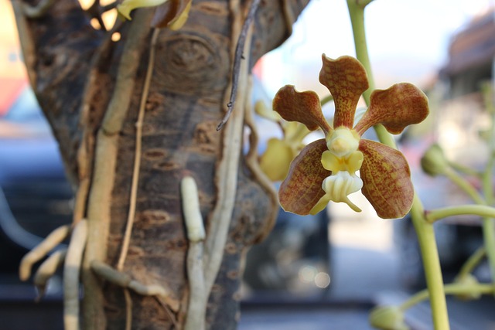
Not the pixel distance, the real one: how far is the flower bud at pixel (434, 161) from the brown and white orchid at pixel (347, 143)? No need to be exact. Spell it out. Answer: Thirteen centimetres
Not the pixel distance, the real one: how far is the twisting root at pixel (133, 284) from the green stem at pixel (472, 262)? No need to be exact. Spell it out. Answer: Fifteen centimetres
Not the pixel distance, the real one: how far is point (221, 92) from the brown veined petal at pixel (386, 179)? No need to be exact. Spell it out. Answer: Eight centimetres
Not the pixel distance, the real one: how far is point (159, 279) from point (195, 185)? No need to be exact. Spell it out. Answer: Three centimetres
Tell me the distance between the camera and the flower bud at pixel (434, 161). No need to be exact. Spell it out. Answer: Thirty-seven centimetres
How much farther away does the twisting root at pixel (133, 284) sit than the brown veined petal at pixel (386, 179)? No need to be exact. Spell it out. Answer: Four centimetres
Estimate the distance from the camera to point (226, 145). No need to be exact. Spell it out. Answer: Thirty-one centimetres
